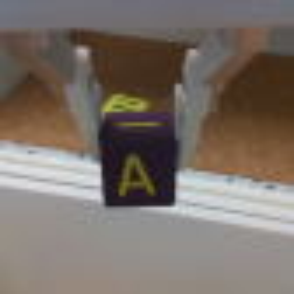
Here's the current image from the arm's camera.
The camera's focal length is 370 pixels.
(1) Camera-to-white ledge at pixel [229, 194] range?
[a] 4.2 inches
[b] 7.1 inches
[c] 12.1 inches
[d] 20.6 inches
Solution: c
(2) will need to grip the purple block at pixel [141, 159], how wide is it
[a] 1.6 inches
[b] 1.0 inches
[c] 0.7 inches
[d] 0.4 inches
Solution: a
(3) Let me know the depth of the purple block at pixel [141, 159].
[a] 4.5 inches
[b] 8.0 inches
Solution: b
